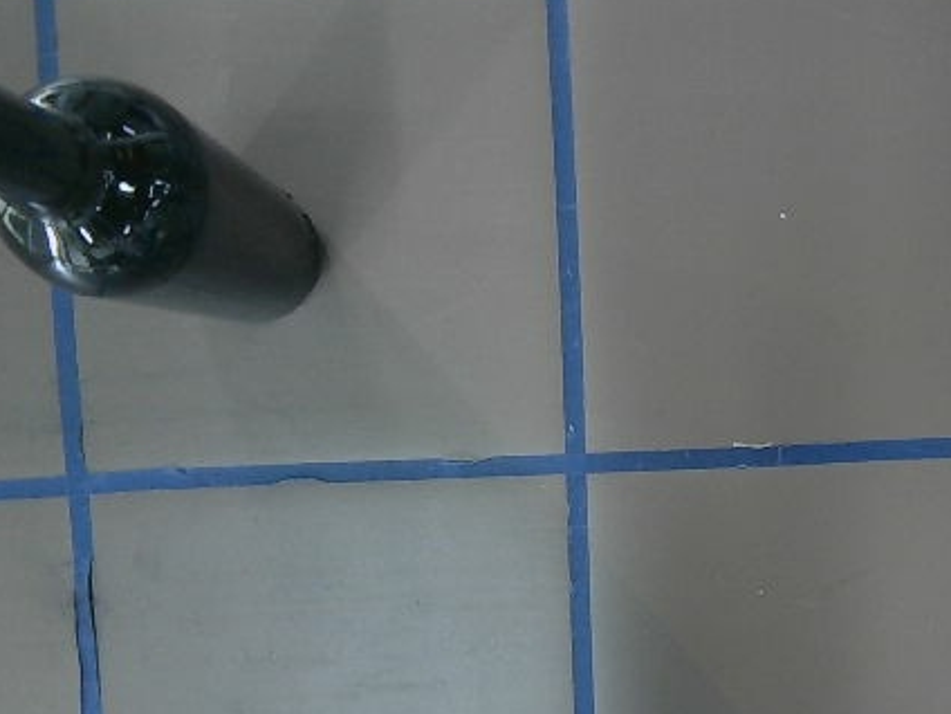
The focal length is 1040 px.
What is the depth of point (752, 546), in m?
0.500
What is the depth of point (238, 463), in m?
0.498
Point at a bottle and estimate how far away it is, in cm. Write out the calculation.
Location: (113, 196)
Endpoints: (75, 290), (115, 81)
Apparent size = √((115 - 75)² + (290 - 81)²) = 213 px
Physical size ≈ 6.8 cm
Distance from the camera = focal length × physical size / apparent size = 1040 × 6.8 / 213 = 33.2 cm
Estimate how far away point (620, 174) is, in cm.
48.8
